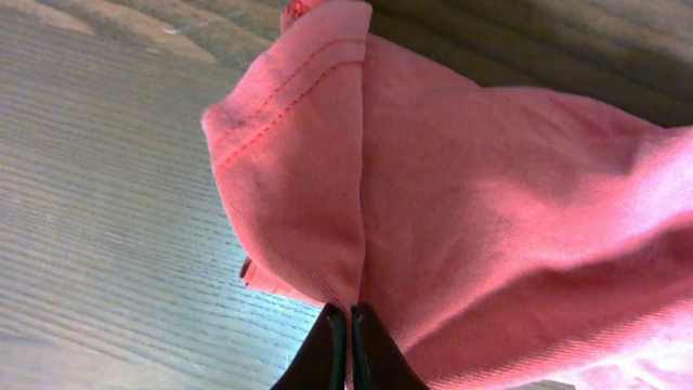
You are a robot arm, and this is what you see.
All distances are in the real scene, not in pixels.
distance from the spot at pixel (504,369) to the spot at pixel (300,192) is roughly 5 in
The spot at pixel (22,181) lies at roughly 7 in from the camera.
The range from the camera to the spot at pixel (579,206) is 6 in.
The camera is separated from the spot at pixel (520,210) by 6 in.
The spot at pixel (504,369) appears at a camera distance of 6 in.
The estimated distance from the spot at pixel (520,210) to the spot at pixel (22,181) is 10 in.
